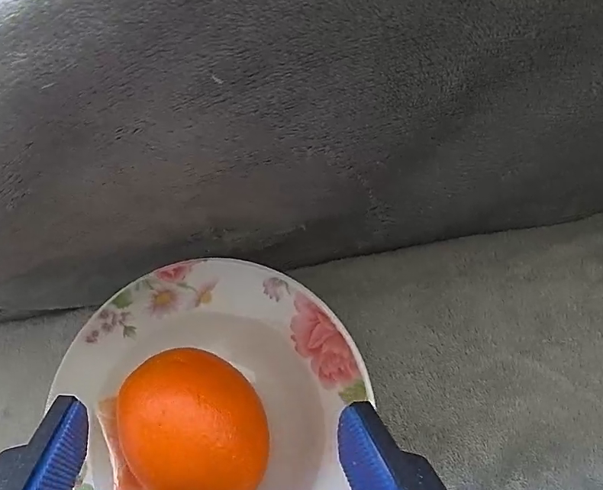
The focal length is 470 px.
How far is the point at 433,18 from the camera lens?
119 mm

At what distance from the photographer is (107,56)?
0.405 feet

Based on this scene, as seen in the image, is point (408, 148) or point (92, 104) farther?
point (408, 148)

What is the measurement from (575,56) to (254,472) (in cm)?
19.1

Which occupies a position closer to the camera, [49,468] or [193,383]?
[49,468]

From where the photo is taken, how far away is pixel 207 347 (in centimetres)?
23.7

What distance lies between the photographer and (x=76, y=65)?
0.409ft

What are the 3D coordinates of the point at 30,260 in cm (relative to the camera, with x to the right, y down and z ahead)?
(-14.1, 0.6, 21.7)

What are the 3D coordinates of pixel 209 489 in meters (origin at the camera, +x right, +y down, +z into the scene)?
(-0.033, 0.094, 0.162)

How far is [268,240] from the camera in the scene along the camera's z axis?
9.14 inches

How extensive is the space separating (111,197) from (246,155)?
0.063 metres

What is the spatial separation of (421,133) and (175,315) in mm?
156

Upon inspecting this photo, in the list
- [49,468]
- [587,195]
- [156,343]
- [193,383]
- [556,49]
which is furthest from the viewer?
[156,343]

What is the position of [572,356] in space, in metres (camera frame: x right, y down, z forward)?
(0.130, 0.048, 0.190)

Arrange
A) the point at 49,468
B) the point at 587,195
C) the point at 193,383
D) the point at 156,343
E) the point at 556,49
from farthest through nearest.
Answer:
the point at 156,343, the point at 587,195, the point at 193,383, the point at 556,49, the point at 49,468

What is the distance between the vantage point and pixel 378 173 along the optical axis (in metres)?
0.184

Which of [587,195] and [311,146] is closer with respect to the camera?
[311,146]

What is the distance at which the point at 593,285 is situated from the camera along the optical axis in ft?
0.659

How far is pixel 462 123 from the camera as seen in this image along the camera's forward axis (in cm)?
15.8

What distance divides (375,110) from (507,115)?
49 mm

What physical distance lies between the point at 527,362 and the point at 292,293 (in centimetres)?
11.7

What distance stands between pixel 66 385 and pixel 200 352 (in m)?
0.102

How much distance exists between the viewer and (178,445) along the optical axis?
163 millimetres
